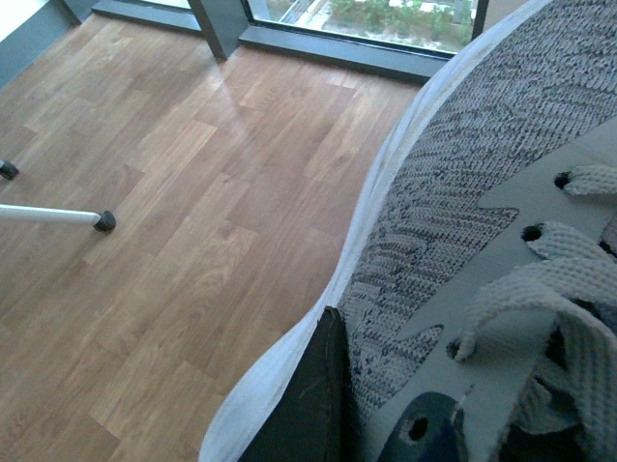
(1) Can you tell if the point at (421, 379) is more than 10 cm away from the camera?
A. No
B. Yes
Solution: A
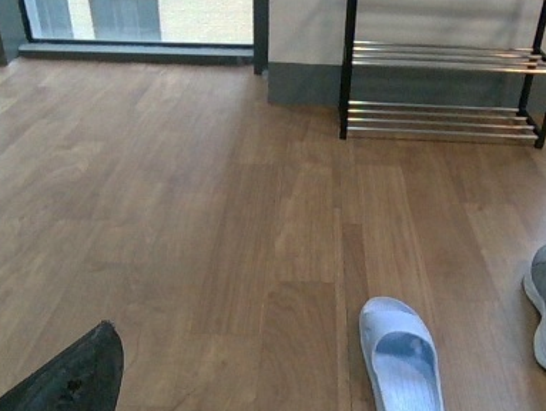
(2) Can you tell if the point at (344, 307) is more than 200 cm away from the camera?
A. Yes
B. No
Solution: B
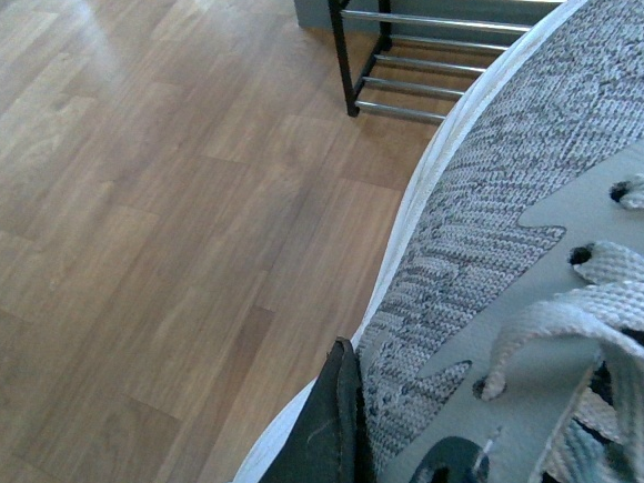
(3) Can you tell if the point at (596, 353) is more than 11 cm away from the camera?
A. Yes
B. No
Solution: B
